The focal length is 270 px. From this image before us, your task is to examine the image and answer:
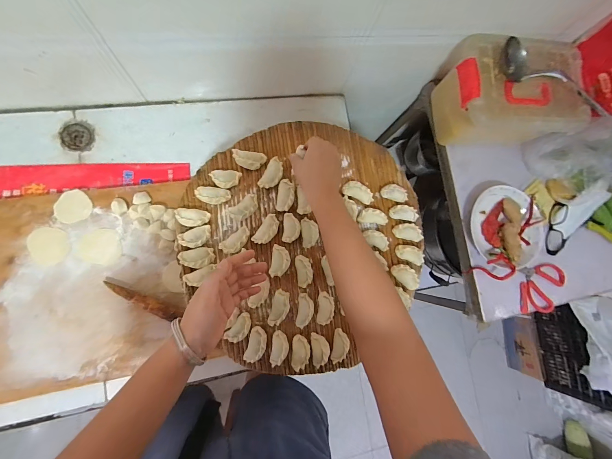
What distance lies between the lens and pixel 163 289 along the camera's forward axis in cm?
54.7

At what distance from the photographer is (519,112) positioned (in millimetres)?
558

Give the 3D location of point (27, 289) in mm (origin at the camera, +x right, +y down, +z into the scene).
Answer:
(-518, 111, 507)

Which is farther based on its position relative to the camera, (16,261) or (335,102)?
(335,102)

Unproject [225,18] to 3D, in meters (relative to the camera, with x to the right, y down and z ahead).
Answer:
(-0.156, -0.409, 0.529)

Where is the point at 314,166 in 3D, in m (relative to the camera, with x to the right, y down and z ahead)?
(0.012, -0.092, 0.397)

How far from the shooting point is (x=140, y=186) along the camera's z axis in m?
0.565

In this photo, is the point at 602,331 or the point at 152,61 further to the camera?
the point at 602,331

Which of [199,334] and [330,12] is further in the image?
[330,12]

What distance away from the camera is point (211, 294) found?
0.313 metres

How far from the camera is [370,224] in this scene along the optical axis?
541 mm

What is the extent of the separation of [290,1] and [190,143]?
1.151ft

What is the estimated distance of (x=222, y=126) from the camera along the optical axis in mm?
630

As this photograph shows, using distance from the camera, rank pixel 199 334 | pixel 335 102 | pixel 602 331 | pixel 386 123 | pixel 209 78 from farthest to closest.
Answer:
pixel 602 331
pixel 386 123
pixel 335 102
pixel 209 78
pixel 199 334

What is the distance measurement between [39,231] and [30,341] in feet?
0.671

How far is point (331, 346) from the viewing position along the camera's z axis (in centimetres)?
49.3

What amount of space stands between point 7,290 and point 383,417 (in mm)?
670

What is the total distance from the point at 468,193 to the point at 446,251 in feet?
0.720

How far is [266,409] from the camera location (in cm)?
53.2

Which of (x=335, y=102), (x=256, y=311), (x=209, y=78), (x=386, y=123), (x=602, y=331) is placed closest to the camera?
(x=256, y=311)

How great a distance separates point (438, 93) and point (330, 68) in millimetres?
268

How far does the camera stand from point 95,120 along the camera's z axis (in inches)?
22.87

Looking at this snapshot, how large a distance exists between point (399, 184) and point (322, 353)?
0.356 metres
